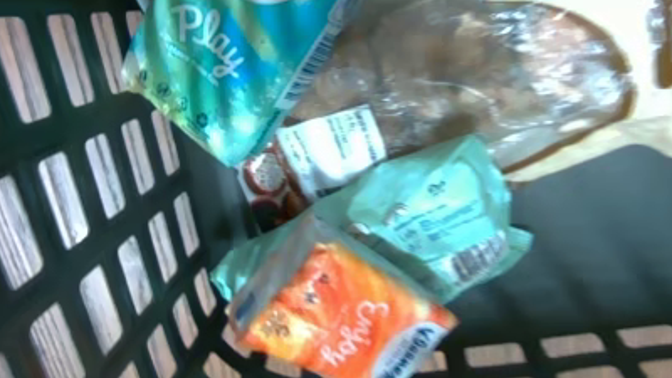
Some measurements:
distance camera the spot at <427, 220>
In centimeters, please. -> roughly 21.4 cm
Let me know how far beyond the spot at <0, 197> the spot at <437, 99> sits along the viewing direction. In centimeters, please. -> roughly 7.2 cm
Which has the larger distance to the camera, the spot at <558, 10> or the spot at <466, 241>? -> the spot at <466, 241>
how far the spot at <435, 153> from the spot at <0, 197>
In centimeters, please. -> roughly 13.9 cm
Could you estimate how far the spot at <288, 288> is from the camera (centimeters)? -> roughly 18.8 cm
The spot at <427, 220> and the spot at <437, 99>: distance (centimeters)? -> roughly 4.7 cm
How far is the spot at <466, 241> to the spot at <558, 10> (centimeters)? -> roughly 9.3 cm
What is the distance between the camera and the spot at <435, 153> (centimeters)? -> roughly 20.7 cm
